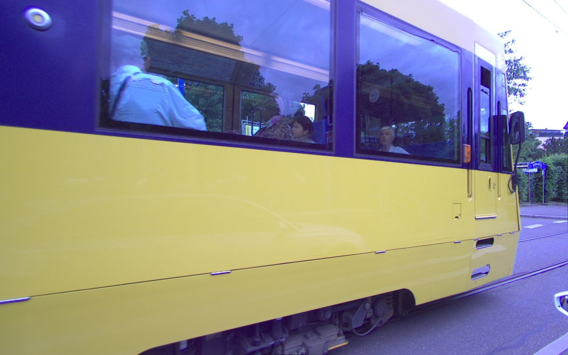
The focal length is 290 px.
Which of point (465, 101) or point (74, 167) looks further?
point (465, 101)

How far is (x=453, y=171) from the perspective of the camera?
9.75ft

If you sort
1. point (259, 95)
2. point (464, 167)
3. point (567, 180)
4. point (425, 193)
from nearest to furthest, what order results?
1. point (259, 95)
2. point (425, 193)
3. point (464, 167)
4. point (567, 180)

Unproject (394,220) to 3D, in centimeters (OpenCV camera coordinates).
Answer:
(93, 33, 249)

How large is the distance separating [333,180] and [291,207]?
0.41 metres

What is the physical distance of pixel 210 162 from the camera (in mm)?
1640

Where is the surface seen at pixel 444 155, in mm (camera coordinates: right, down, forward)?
(1662, -248, 3062)

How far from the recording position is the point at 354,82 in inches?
82.6

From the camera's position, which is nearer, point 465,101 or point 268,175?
point 268,175

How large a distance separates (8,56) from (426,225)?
9.74 feet

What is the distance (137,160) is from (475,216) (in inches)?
131

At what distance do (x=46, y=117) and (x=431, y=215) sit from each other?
2889mm

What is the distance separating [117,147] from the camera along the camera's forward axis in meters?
1.32

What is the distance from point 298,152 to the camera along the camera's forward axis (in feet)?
6.59

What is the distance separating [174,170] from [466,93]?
3.08 meters

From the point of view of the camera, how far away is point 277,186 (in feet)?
6.24

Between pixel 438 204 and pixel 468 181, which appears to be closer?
pixel 438 204

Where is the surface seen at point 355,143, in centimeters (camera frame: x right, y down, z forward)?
(53, -26, 221)

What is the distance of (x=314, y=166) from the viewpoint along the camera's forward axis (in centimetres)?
208

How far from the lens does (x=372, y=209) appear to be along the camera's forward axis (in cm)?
237

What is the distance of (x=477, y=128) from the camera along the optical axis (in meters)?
3.12

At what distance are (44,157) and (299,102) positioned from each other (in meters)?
1.41

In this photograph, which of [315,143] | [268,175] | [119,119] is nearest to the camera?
[119,119]
